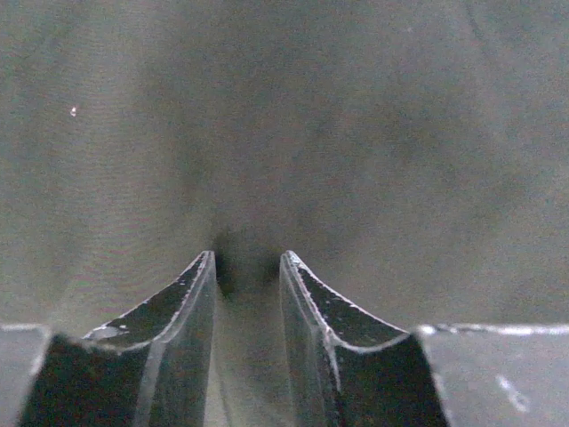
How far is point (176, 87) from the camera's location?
0.453 ft

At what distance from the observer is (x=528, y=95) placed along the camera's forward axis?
0.16 m

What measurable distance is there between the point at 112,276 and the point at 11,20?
10.1cm

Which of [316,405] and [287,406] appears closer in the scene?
[316,405]

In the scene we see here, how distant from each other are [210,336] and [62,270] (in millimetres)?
72

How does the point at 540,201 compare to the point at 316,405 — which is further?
the point at 540,201

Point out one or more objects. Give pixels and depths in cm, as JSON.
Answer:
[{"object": "shirt", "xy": [320, 133], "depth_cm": 14.9}]

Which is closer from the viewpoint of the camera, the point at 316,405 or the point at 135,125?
the point at 316,405

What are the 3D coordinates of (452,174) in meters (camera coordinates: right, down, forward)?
(0.066, -0.015, 0.158)

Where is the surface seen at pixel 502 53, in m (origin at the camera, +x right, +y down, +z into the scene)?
(0.082, -0.061, 0.153)

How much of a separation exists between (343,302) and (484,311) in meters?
0.10

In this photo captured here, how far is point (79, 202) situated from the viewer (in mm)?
143

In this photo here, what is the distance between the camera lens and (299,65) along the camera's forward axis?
144 millimetres

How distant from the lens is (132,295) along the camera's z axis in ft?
0.50

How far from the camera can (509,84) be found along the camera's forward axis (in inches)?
6.10

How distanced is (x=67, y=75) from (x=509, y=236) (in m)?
0.18

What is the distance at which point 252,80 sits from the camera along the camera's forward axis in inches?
5.58

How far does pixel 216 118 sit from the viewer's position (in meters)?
0.14
